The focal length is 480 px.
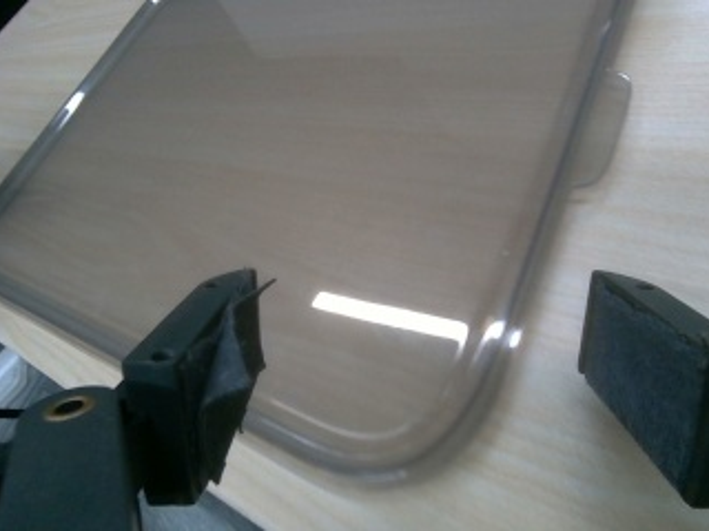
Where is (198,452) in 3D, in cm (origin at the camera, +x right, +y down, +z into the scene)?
(-2.2, 2.7, 7.0)

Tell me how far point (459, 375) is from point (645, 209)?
0.071 meters

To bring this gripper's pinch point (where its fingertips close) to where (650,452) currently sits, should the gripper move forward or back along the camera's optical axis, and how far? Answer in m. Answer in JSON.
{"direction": "back", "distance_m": 0.037}

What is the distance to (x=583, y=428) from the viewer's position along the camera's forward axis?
11.5 cm

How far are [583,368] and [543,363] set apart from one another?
21 mm

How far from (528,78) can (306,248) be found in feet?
0.337

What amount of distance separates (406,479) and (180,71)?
26.2 centimetres

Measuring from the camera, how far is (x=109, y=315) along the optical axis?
0.211m

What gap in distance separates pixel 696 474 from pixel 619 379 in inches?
0.80

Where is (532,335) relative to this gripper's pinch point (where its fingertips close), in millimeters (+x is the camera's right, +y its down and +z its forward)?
(35, 13, 19)

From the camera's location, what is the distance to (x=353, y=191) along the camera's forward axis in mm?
184

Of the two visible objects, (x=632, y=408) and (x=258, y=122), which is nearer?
(x=632, y=408)

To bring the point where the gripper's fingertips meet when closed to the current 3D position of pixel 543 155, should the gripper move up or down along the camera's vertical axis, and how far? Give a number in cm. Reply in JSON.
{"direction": "up", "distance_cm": 4.2}

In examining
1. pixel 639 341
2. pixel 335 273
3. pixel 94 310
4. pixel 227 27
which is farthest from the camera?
pixel 227 27

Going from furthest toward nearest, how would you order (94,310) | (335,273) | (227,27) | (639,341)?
(227,27)
(94,310)
(335,273)
(639,341)

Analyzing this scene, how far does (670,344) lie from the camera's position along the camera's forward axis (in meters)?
0.069

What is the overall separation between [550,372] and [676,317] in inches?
2.24

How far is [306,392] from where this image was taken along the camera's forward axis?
0.153m

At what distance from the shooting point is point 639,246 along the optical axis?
0.423 ft

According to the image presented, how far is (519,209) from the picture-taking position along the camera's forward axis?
150 millimetres

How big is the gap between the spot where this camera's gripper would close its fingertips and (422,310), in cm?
3.8

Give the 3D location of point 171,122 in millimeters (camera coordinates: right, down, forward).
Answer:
(-99, -77, 264)

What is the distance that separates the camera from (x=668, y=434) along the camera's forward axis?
0.230 feet

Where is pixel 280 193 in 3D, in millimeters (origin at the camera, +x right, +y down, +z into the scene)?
(-30, -30, 201)

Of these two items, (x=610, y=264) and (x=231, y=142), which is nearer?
(x=610, y=264)

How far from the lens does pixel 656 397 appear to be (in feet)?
0.239
